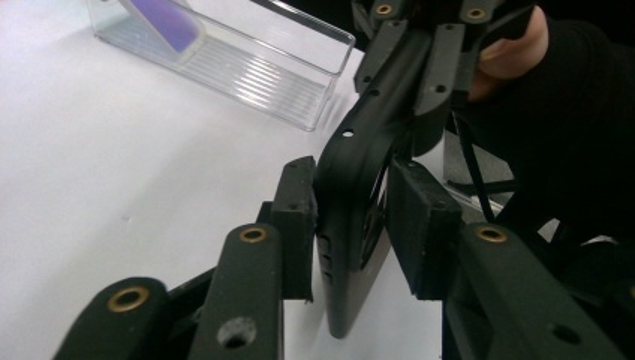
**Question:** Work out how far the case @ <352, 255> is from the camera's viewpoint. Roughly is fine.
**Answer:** 10 centimetres

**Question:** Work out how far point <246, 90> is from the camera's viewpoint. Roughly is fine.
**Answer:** 36 centimetres

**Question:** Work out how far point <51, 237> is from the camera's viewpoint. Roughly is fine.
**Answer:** 20 centimetres

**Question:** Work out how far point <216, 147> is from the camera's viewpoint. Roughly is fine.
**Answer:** 29 centimetres

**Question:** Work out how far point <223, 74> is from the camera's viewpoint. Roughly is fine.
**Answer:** 36 centimetres

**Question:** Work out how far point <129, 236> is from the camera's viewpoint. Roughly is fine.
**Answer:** 22 centimetres

